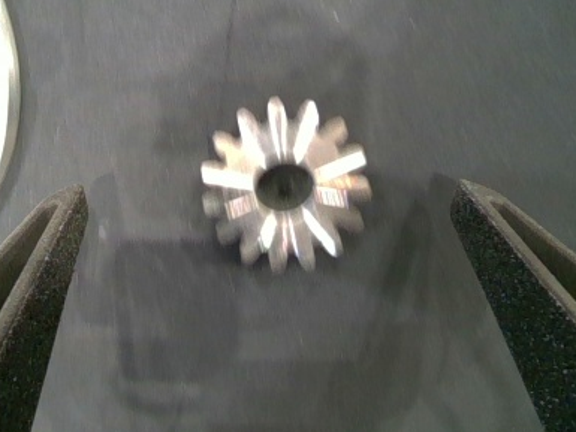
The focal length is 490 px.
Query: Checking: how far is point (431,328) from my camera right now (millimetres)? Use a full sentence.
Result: The depth of point (431,328) is 159 mm.
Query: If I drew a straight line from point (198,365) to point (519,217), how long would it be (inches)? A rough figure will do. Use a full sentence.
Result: Measured point to point, point (198,365) and point (519,217) are 4 in apart.
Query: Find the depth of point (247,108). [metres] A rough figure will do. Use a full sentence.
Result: Point (247,108) sits 0.14 m from the camera.
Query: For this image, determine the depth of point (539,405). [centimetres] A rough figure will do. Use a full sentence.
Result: From the viewpoint of this photo, point (539,405) is 10 cm away.
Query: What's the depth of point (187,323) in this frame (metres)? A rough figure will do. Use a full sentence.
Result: The distance from the camera to point (187,323) is 0.16 m.
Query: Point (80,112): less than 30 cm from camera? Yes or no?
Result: Yes.
